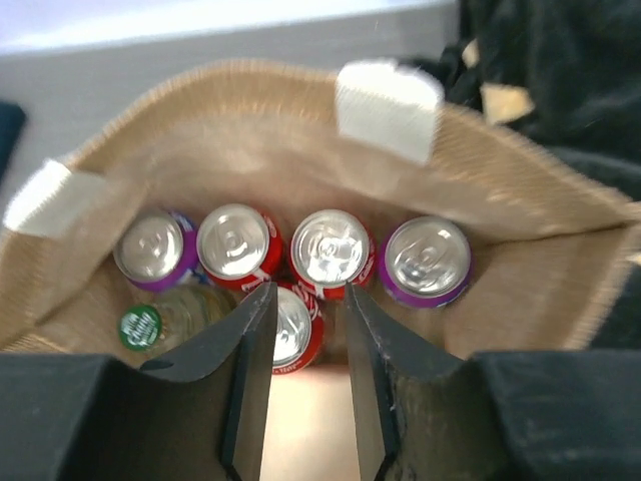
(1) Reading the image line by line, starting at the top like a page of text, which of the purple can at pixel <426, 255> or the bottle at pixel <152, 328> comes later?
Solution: The bottle.
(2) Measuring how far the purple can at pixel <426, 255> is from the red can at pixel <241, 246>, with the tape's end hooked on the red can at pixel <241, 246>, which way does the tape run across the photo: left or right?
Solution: Right.
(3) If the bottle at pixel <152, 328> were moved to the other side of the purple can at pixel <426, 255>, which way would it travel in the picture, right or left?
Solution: Right.
